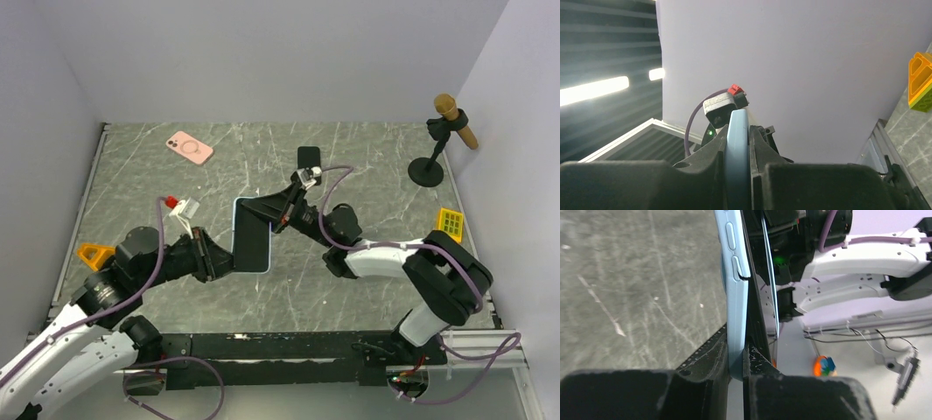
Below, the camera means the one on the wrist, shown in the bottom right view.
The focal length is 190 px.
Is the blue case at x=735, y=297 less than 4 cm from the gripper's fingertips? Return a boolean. false
